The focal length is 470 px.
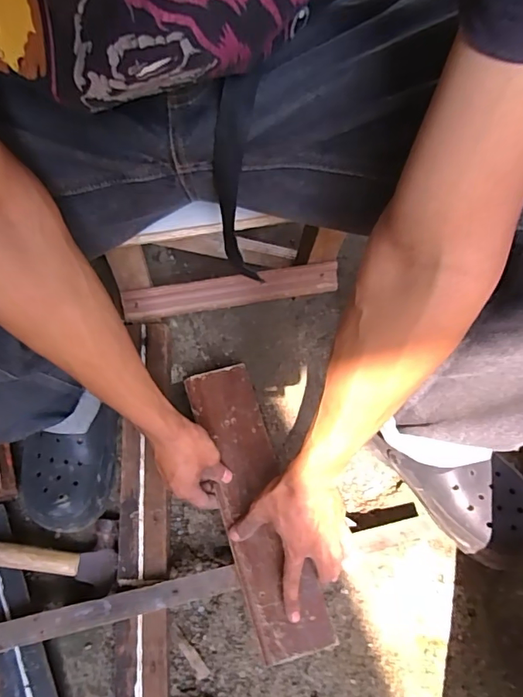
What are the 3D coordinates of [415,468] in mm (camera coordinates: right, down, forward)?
(183, 154, 575)

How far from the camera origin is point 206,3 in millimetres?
255

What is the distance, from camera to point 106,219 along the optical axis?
16.58 inches

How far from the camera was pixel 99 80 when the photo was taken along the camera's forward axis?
277 mm

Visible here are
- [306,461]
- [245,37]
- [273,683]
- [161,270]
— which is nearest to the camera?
[245,37]

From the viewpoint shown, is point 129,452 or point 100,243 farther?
point 129,452

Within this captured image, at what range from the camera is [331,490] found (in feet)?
1.493

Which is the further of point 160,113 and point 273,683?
point 273,683

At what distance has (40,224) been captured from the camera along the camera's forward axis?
31.1cm

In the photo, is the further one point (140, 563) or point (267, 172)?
point (140, 563)

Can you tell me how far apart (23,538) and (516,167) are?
24.37 inches

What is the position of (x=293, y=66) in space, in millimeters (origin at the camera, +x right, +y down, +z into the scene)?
(18, -187, 360)

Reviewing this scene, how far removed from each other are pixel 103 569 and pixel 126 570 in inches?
1.38

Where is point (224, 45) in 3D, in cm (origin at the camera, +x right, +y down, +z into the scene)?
(-2.4, -16.3, 28.9)

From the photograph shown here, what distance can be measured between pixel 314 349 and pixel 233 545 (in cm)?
32.9

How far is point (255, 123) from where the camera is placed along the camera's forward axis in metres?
0.370

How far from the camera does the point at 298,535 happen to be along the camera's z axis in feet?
1.529

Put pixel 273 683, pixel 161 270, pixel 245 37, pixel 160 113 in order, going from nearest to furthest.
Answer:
1. pixel 245 37
2. pixel 160 113
3. pixel 273 683
4. pixel 161 270

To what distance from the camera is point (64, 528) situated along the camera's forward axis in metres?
0.533

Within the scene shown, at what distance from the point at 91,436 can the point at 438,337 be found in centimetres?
43.7

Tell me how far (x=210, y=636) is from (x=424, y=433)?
35.4 cm

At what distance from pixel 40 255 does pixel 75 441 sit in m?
0.315

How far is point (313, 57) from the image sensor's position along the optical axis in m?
0.358
